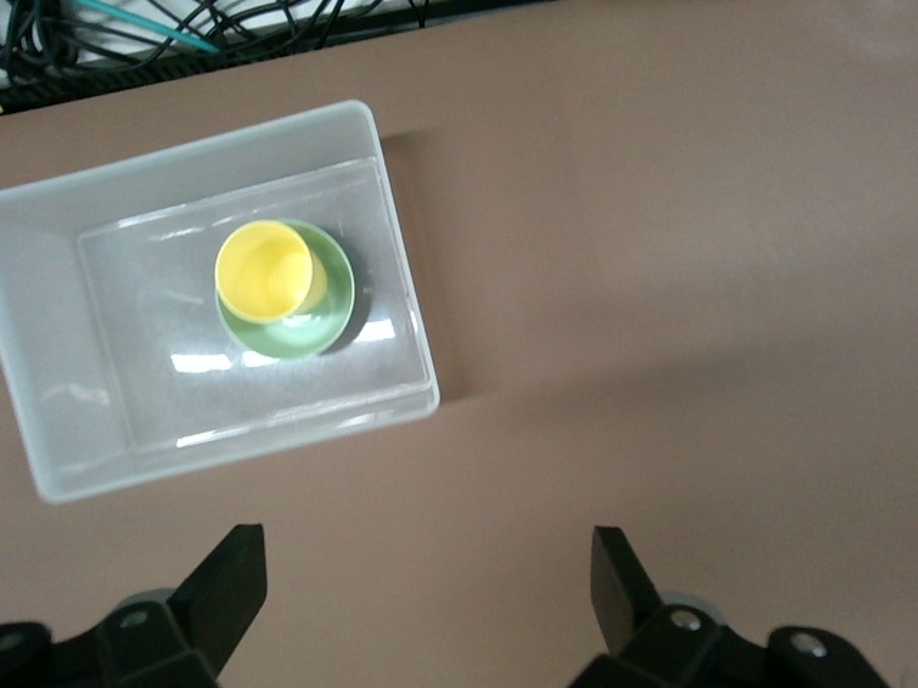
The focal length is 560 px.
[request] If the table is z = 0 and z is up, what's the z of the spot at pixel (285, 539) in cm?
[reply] 0.0 centimeters
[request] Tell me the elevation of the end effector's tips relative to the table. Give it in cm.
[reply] 35.3 centimeters
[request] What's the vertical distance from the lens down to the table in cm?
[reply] 51.4 centimeters
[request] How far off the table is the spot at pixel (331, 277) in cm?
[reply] 4.7 centimeters
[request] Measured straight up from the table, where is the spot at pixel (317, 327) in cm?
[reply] 3.6 centimeters
